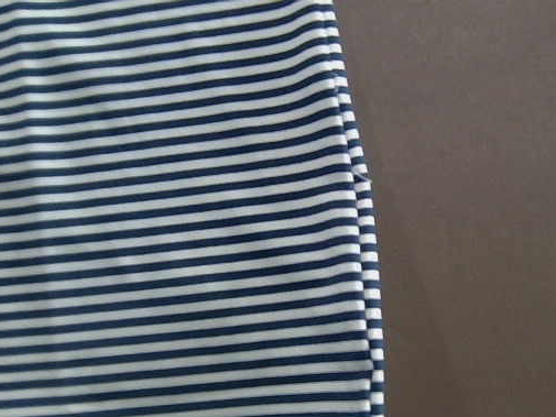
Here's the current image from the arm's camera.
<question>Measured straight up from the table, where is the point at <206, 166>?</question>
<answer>about 0.000 meters</answer>
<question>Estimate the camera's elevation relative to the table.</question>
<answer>about 0.181 meters</answer>
